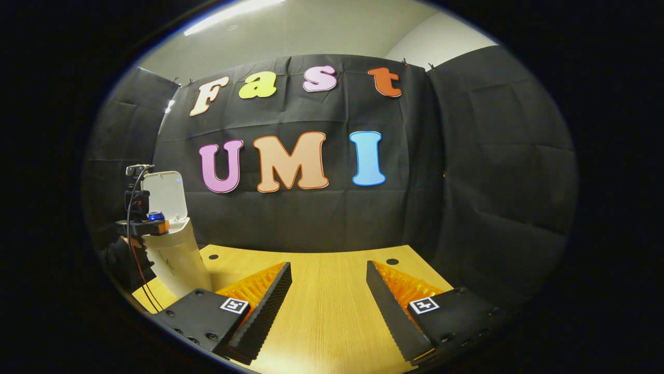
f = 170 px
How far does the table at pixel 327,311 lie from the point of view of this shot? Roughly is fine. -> 40 cm
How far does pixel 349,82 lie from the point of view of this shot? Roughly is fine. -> 74 cm
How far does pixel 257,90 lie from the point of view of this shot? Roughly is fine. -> 72 cm
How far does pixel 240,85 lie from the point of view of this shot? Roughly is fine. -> 69 cm
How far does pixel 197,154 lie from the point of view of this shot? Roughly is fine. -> 72 cm
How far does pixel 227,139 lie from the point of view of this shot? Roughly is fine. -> 74 cm
